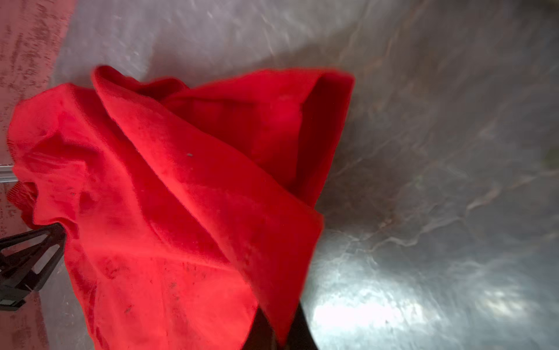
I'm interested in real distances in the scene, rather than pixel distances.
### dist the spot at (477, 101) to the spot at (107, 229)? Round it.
25 cm

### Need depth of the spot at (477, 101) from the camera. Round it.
8 cm

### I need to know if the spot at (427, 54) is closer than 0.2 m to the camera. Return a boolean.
true

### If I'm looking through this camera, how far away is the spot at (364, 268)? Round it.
11 cm

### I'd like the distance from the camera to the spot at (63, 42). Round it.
31 cm

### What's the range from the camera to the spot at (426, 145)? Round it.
9 cm

